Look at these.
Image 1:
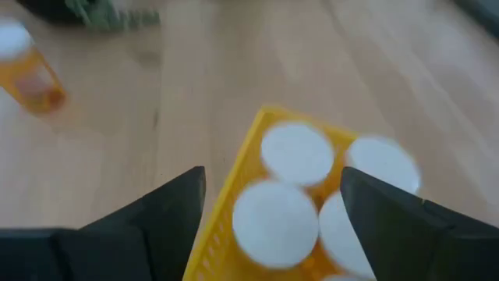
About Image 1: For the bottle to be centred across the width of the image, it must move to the right.
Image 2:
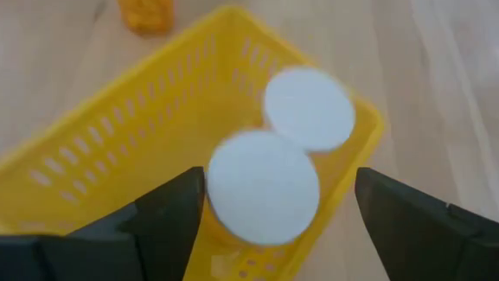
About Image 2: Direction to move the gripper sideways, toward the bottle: left.
